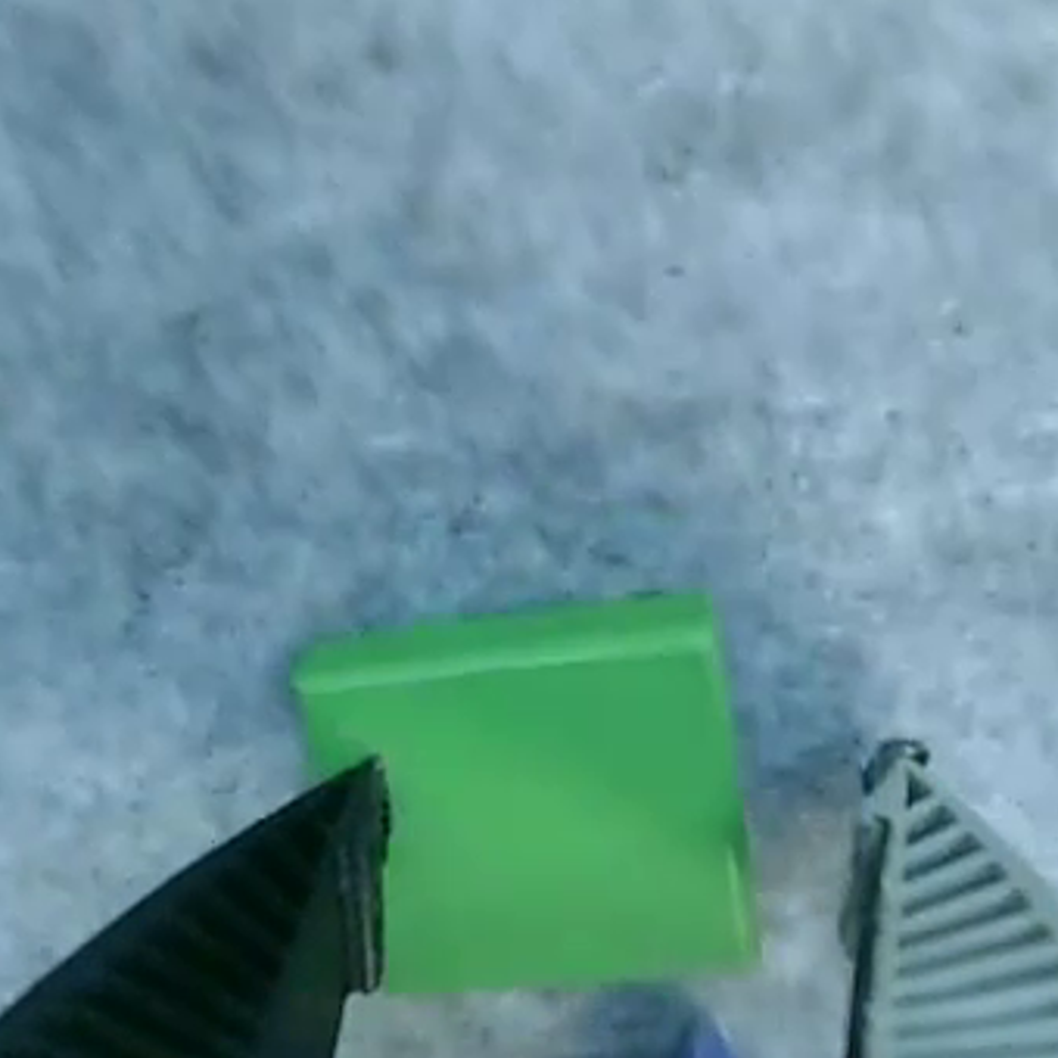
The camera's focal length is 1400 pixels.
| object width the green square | 2.8 centimeters |
